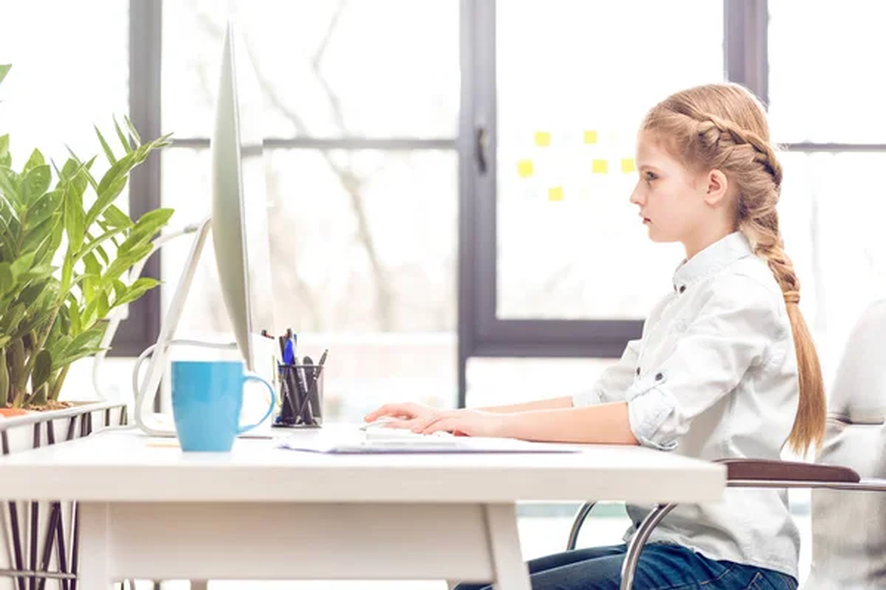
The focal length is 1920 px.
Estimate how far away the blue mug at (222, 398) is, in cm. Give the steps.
Opposite edges: (172, 405), (275, 405)
True span across the line of sight ≈ 11.6 cm
Span in the image = 275 − 172 = 103 px
Depth = focal length × true span / span in the image = 1920 × 11.6 / 103 = 216.2 cm
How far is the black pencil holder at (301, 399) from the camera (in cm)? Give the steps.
Opposite edges: (298, 364), (298, 427)
True span across the line of sight ≈ 9.4 cm
Span in the image = 427 − 364 = 63 px
Depth = focal length × true span / span in the image = 1920 × 9.4 / 63 = 286.5 cm
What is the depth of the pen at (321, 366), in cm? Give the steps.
Opposite edges: (327, 348), (315, 379)
True span across the line of sight ≈ 4.9 cm
Span in the image = √((327 − 315)² + (379 − 348)²) = 33 px
Depth = focal length × true span / span in the image = 1920 × 4.9 / 33 = 285.1 cm
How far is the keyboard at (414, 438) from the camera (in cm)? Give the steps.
Opposite edges: (362, 433), (456, 441)
True span across the line of sight ≈ 11.6 cm
Span in the image = √((456 − 362)² + (441 − 433)²) = 94 px
Depth = focal length × true span / span in the image = 1920 × 11.6 / 94 = 236.9 cm
